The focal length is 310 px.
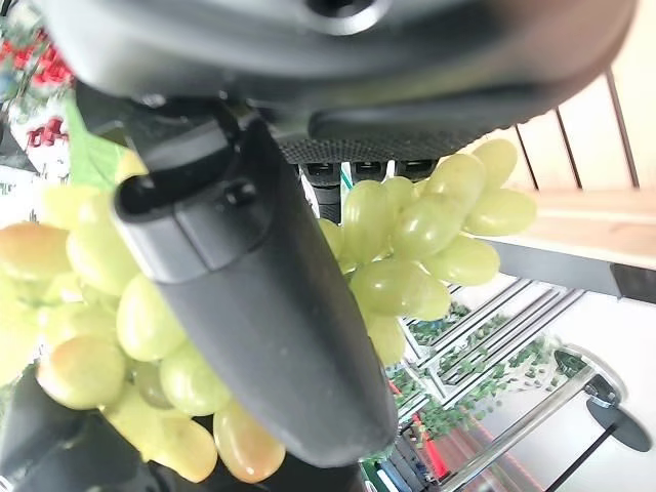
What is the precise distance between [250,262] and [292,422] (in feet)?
0.15

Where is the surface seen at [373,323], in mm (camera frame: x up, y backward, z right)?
(-24, -112, 18)

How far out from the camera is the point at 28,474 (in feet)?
0.29

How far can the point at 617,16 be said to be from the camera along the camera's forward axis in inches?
1.79

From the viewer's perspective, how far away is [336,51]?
47 millimetres

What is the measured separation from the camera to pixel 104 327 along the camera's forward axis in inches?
4.15

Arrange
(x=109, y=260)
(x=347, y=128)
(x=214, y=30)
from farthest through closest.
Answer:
1. (x=109, y=260)
2. (x=347, y=128)
3. (x=214, y=30)

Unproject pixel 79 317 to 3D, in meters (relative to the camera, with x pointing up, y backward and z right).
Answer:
(-0.021, -0.106, -0.084)

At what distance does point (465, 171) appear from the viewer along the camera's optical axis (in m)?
0.11

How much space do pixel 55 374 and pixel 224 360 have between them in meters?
0.06

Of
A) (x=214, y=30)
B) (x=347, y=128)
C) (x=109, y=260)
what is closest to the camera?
(x=214, y=30)

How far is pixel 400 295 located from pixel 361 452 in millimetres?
49

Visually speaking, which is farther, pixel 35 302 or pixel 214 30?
pixel 35 302

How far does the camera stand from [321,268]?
0.07 m

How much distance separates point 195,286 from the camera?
0.202 feet

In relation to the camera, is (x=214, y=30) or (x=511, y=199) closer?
(x=214, y=30)

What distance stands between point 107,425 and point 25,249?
6.5 centimetres

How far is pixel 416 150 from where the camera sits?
0.09 m

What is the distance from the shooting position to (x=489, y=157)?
12.1 centimetres

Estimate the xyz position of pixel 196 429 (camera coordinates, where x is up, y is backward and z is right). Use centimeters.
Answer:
(-7.0, -12.4, -5.2)

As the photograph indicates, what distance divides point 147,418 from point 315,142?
0.359 ft

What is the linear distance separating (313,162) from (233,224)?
45mm

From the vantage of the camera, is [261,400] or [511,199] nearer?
[261,400]
